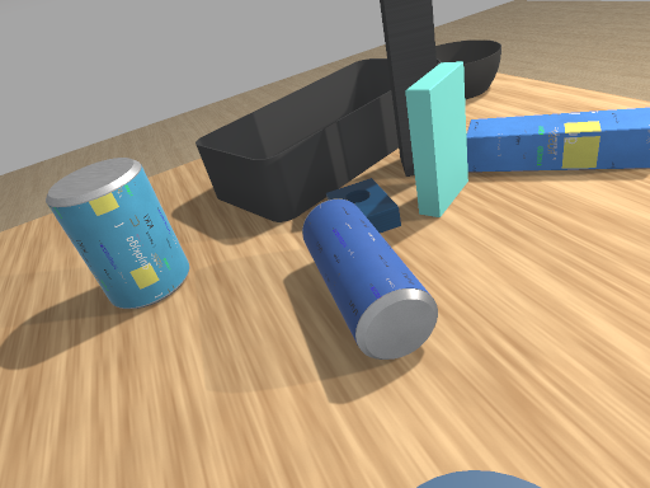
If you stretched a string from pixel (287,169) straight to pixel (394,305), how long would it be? 217 millimetres.
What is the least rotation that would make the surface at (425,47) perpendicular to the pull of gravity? 90°.
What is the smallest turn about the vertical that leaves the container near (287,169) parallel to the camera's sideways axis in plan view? 45°.
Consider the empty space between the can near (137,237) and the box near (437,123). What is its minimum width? 215 millimetres.
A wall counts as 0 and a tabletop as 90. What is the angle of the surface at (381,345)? 0°.
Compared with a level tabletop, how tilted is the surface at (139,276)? 90°.
